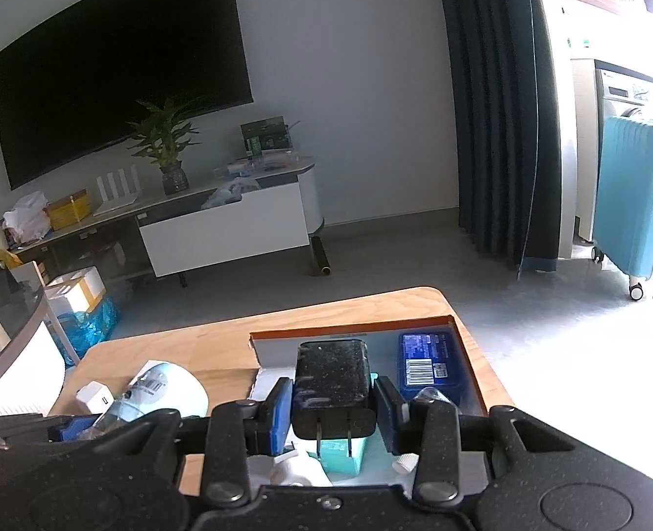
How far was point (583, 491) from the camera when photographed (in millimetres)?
44

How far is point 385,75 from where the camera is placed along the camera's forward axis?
4.548ft

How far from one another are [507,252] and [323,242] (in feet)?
2.67

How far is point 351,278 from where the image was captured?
1.34 metres

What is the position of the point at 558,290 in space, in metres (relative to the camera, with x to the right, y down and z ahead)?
(0.788, 0.067, 1.061)

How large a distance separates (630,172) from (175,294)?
1811mm

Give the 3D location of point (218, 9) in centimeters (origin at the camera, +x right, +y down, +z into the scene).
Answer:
(-43.8, -105.5, 117.5)

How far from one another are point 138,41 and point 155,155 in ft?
1.76

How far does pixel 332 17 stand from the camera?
126.8 cm

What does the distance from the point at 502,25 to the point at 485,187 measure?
61.5cm

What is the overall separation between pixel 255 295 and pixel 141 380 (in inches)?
46.61

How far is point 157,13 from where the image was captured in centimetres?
113.0

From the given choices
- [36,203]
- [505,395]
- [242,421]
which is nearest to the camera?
[242,421]

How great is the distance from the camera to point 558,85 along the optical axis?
0.91 metres

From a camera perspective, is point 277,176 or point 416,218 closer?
point 277,176

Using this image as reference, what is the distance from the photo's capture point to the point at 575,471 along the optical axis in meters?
0.05

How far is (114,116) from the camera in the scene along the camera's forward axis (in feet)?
4.22

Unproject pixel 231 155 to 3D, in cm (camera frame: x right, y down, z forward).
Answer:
(-40.6, -47.6, 148.8)

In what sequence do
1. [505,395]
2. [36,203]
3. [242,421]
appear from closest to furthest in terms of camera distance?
[242,421]
[505,395]
[36,203]

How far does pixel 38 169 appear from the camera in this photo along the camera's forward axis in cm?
132.4

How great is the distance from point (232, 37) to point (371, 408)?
1544 mm

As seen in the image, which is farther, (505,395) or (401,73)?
(401,73)
